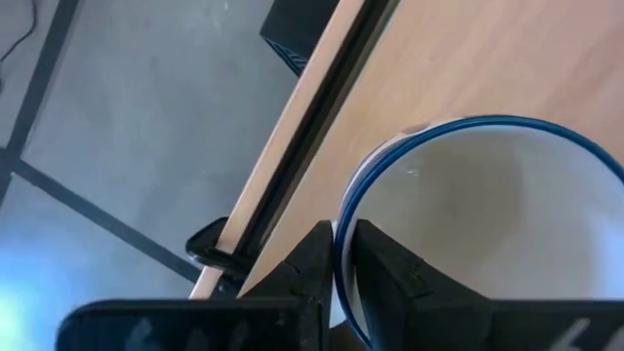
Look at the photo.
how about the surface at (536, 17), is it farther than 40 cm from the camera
nope
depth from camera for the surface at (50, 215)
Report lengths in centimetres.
133.0 cm
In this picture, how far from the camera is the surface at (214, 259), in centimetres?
32.7 cm
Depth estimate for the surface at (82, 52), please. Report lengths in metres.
1.192 m
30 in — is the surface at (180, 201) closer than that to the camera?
nope
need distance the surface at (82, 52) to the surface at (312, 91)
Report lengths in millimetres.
1307 mm
